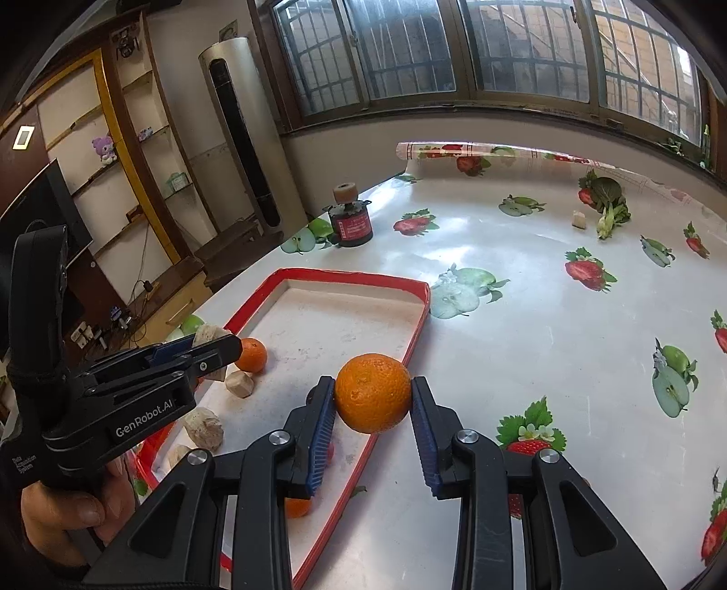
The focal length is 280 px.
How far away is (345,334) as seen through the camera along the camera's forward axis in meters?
0.28

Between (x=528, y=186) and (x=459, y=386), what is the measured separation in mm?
452

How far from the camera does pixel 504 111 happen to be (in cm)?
88.8

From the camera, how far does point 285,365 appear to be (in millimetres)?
267

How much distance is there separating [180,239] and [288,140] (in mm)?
1089

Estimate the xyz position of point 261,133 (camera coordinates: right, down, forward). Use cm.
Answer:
(-72.6, -119.9, 148.4)

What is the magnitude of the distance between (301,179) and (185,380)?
7.256 feet

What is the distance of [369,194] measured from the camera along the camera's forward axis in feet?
1.68

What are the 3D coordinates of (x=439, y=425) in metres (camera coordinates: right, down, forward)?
(0.022, 0.036, 0.081)

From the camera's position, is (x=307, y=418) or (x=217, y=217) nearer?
(x=307, y=418)

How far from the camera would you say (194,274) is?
149.8 centimetres

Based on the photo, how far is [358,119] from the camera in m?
1.36

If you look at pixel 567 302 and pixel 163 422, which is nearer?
pixel 163 422

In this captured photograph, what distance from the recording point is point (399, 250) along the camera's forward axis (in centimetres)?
37.7

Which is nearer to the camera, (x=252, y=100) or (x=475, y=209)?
(x=475, y=209)

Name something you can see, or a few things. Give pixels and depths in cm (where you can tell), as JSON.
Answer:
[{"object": "leafy green vegetable", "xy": [609, 200]}, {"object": "red-rimmed tray", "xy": [420, 313]}, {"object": "small pale cube", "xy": [578, 219], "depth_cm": 32.9}, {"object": "black-and-red can", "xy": [352, 223], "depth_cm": 38.4}]

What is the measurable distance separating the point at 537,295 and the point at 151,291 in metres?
2.06

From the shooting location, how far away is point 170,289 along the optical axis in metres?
1.44
